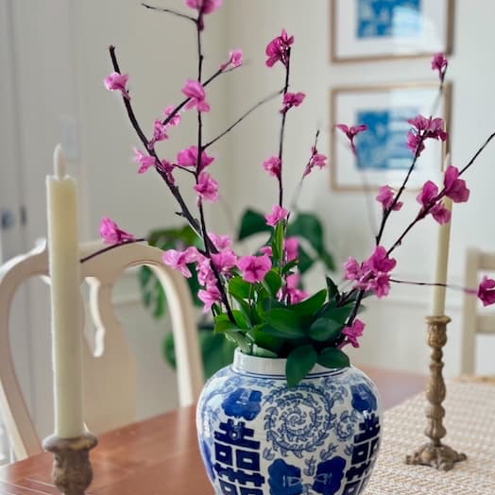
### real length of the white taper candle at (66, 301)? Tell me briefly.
The physical length of the white taper candle at (66, 301) comes to roughly 0.25 meters.

